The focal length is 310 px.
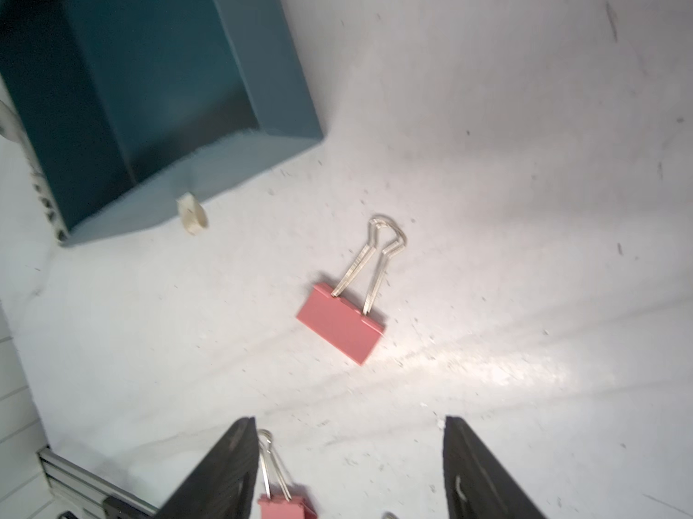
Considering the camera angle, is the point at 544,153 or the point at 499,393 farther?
the point at 499,393

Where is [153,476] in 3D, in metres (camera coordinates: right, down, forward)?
(-0.228, 0.239, 0.370)

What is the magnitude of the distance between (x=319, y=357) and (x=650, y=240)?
0.19 metres

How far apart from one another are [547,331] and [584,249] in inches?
1.60

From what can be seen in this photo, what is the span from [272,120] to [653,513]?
247 millimetres

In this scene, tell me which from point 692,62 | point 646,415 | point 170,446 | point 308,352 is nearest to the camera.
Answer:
point 692,62

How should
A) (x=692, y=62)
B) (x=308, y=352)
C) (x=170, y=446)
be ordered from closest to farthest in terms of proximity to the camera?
(x=692, y=62)
(x=308, y=352)
(x=170, y=446)

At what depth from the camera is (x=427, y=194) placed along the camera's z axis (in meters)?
0.16

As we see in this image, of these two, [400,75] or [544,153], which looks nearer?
[544,153]

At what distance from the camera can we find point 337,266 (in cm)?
19.8

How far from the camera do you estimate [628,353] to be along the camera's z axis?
0.14 metres

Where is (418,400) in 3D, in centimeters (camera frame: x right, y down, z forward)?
(4.5, 8.1, 19.2)

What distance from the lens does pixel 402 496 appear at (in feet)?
0.70

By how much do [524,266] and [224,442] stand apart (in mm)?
143

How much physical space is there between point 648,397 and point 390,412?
0.427 feet

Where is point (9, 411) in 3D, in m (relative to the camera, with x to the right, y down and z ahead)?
(-0.542, 0.229, 0.507)

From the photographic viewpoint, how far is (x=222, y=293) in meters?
0.25

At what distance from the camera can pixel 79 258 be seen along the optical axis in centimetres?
34.2

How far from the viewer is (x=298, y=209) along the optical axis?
7.95 inches

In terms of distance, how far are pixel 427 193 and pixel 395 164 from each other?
0.076ft

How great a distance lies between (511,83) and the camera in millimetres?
137

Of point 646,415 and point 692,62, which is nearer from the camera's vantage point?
point 692,62

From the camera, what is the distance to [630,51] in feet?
0.39
